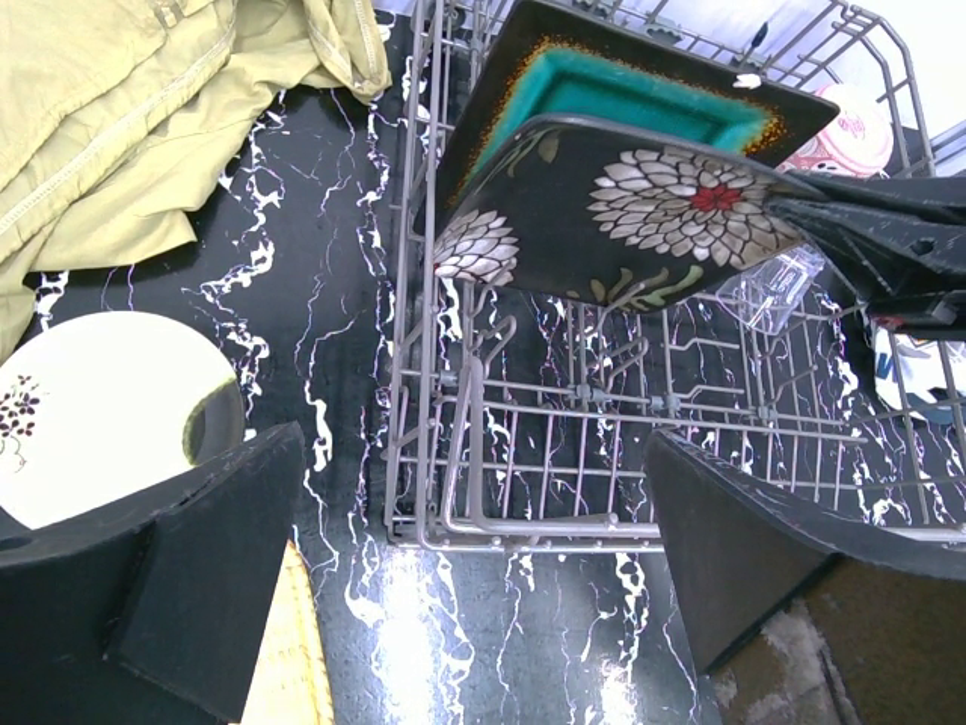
1. If each half of the frame held a separate inventory, which half's inventory, left or right, would be missing the dark floral plate located at [634, 212]?
Left.
2. If the camera turned toward the orange plate located at [298, 642] and badly overshot, from which edge of the view would the orange plate located at [298, 642] leave, right or left?
Right.
3. Which side of the photo is the orange plate located at [298, 642] not on, left or right?
Right.
